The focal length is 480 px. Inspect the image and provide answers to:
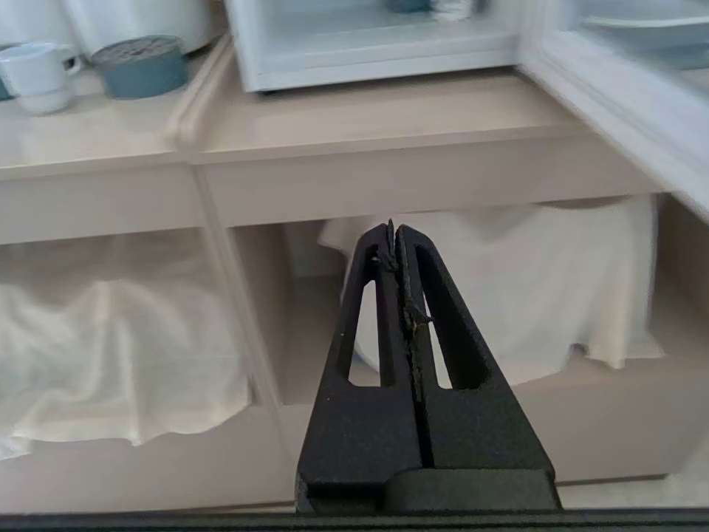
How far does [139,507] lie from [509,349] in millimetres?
844

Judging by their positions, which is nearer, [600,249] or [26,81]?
[26,81]

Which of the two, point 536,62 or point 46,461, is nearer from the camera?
point 536,62

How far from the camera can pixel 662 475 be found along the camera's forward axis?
1.074m

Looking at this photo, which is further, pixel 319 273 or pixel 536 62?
pixel 319 273

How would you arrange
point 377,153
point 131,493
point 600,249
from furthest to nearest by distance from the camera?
point 131,493 > point 600,249 > point 377,153

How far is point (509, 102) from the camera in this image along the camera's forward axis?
558mm

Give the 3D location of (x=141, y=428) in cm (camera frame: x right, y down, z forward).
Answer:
(-36.9, 28.2, 82.5)

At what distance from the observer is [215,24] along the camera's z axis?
825 millimetres

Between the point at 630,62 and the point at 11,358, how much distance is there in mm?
1003

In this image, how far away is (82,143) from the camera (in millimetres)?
552

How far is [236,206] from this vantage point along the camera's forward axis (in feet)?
1.869

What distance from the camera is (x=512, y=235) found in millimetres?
732

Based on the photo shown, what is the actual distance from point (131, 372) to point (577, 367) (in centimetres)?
77.7

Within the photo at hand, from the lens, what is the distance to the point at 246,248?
66.6 cm

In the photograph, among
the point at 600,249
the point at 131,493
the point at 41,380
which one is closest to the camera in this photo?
the point at 600,249

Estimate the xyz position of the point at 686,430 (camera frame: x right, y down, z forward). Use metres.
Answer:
(0.655, 0.324, 0.933)

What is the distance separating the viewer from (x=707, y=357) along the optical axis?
0.843 meters

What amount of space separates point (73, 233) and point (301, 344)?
1.523ft

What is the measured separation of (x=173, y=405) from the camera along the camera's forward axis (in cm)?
82.9

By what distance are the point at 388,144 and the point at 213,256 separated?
268mm

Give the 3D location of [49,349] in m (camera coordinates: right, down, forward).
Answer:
(-0.525, 0.143, 0.820)

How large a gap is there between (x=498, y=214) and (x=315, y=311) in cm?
43.2
